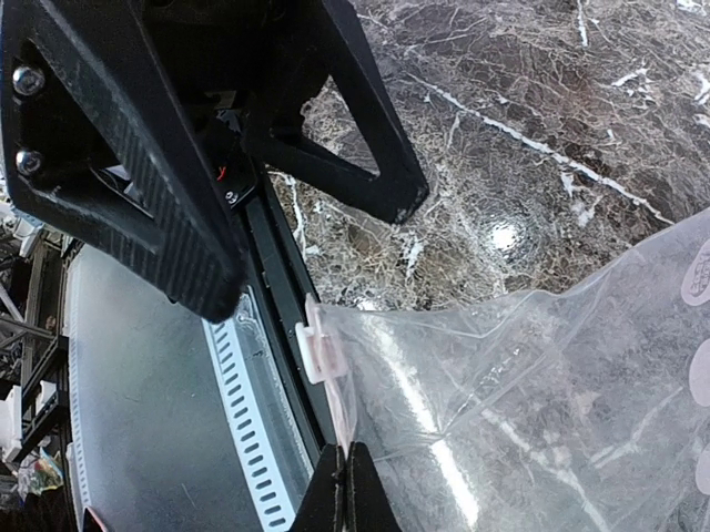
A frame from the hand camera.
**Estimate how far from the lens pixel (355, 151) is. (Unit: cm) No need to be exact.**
34 centimetres

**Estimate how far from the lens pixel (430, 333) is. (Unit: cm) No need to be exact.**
24 centimetres

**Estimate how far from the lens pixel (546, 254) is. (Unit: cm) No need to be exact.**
22 centimetres

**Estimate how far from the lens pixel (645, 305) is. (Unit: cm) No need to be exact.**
18 centimetres

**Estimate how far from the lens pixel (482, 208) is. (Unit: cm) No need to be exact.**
26 centimetres

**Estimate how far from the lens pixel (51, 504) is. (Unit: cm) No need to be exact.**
54 centimetres

